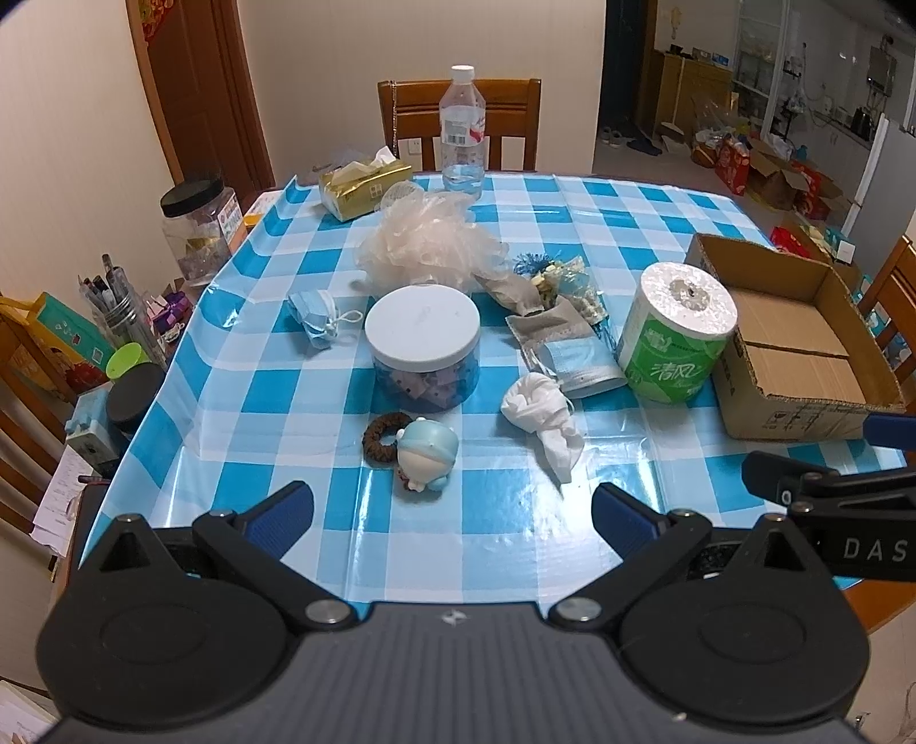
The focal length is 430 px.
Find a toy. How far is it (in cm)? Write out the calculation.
Location: (427, 445)
Edge pixels: (426, 419), (428, 487)
Apparent size = sqrt((428 - 426)**2 + (487 - 419)**2) = 68 px
Actual size ~ 5.4 cm
Distance = focal length * actual size / apparent size = 430 * 5.4 / 68 = 34.1 cm
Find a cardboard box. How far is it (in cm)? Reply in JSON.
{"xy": [802, 370], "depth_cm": 38.6}
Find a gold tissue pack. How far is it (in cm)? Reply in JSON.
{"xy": [351, 189], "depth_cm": 59.5}
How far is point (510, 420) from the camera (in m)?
0.37
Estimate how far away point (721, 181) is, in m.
2.62
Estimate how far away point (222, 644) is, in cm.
4.8
